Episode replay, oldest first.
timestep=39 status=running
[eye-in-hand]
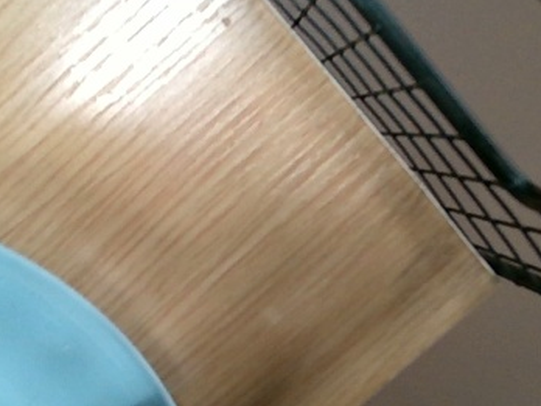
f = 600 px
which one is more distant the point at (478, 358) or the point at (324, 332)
The point at (478, 358)

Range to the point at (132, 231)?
~149 mm

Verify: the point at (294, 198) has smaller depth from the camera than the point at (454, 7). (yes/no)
Yes

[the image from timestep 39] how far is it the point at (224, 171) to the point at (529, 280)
~79 mm

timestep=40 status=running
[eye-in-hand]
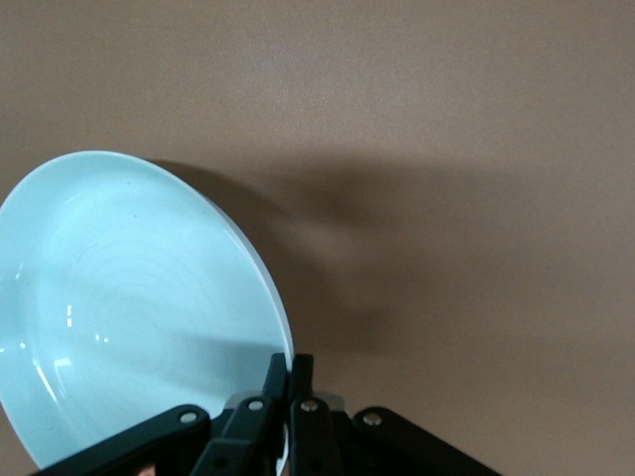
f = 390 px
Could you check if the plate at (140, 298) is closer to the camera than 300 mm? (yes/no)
Yes

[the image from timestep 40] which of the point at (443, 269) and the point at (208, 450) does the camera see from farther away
The point at (443, 269)

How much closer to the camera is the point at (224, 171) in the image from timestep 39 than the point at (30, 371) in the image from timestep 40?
32 mm

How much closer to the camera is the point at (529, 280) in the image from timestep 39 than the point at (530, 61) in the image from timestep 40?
28 mm

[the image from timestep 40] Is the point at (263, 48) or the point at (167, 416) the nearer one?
The point at (167, 416)

